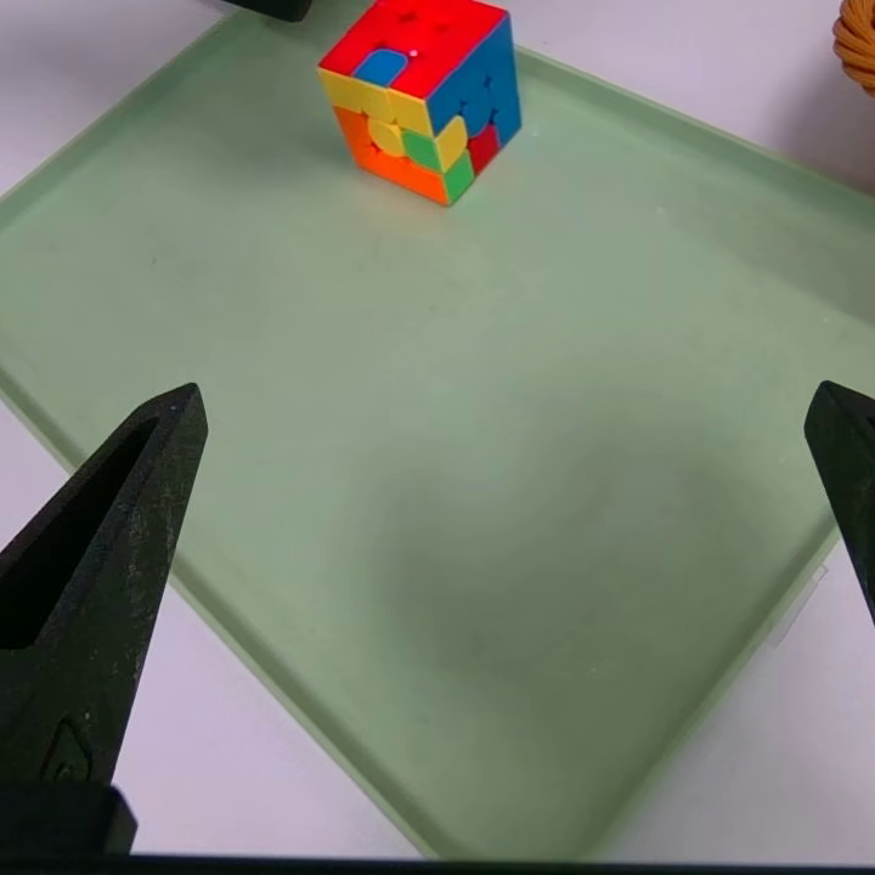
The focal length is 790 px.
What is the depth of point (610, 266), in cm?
30.5
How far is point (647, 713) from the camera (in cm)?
23.0
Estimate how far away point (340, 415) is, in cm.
29.8
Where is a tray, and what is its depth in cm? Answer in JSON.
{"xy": [507, 538], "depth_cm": 26.3}
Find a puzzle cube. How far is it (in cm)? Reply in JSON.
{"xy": [415, 71], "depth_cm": 29.4}
